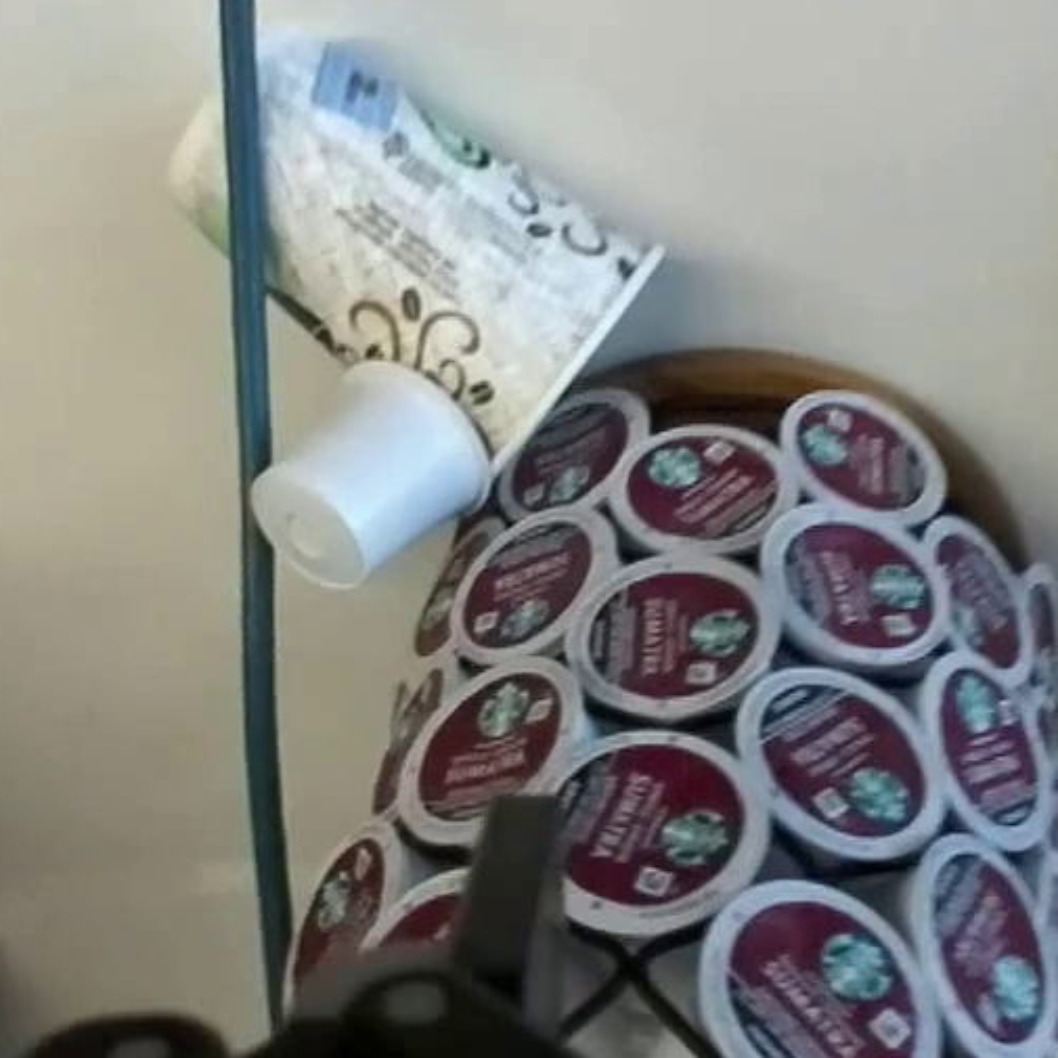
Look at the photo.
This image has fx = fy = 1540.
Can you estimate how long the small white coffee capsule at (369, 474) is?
I'd say 5.8 centimetres.
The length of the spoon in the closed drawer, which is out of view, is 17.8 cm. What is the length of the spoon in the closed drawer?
17.8 cm
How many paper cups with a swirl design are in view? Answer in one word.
One
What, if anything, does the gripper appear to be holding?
The gripper does not appear to be holding anything.
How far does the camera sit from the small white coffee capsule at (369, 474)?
Roughly 38.3 centimetres.
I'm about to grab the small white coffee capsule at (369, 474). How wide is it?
3.7 centimetres wide.
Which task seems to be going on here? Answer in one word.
Tidying
